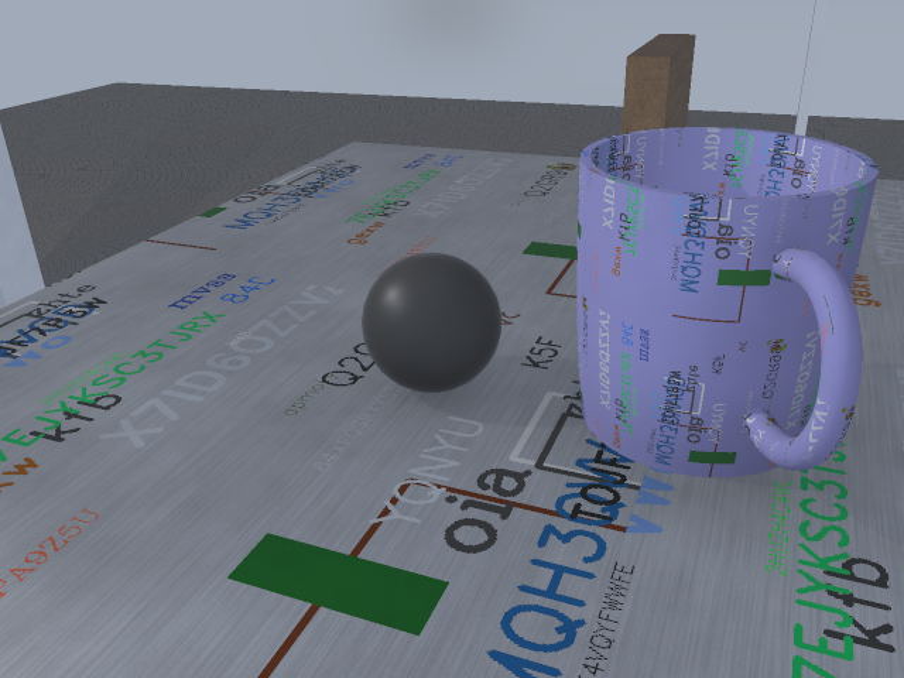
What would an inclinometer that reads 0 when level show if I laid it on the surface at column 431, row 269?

Roughly 17 degrees

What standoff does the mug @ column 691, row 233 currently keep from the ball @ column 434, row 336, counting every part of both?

Roughly 3.1 cm

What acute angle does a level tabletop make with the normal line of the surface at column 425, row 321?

Roughly 27 degrees

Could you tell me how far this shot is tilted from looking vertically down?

Roughly 63 degrees

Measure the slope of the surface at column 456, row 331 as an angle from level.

Roughly 75 degrees

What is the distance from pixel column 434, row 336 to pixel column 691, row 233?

Roughly 10.4 cm

